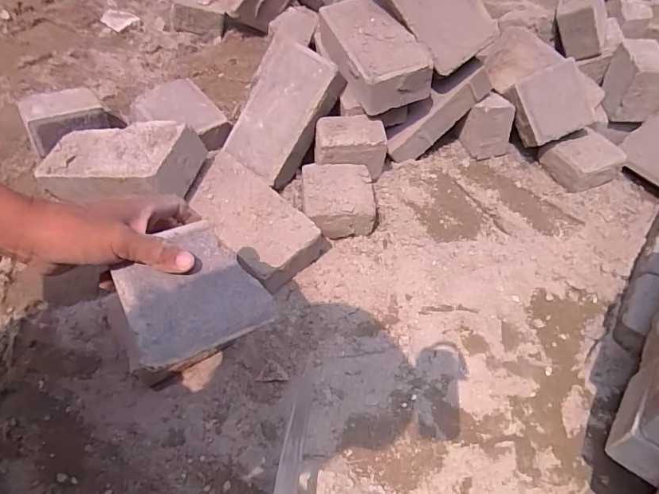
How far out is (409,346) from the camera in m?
0.58

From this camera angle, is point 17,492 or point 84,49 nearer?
point 17,492

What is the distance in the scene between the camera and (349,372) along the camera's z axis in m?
0.56

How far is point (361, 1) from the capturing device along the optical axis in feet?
2.38

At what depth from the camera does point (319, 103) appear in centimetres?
67.6

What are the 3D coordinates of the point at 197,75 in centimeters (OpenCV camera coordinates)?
(-24.9, -32.4, 87.2)

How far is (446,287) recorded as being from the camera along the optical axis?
0.64m

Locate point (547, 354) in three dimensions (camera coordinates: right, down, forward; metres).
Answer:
(0.285, 0.141, 0.582)

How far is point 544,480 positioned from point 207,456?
1.198 ft

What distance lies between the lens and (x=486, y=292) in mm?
634

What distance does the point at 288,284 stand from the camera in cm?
63.3

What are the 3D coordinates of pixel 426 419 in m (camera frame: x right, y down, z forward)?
(0.115, 0.202, 0.530)

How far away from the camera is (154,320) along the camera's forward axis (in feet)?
1.21

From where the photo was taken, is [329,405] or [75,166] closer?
[329,405]

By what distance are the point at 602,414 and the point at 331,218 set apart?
16.60 inches

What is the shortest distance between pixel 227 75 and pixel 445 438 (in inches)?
29.27

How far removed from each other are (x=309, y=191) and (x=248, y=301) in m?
0.31

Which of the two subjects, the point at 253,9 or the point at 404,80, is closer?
the point at 404,80

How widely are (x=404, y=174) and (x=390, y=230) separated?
4.95 inches

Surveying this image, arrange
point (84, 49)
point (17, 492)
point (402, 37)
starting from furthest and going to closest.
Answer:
point (84, 49)
point (402, 37)
point (17, 492)

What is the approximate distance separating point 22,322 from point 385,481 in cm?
46.2

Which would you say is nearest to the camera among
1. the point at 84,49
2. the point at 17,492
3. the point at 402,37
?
the point at 17,492

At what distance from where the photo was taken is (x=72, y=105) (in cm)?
67.9
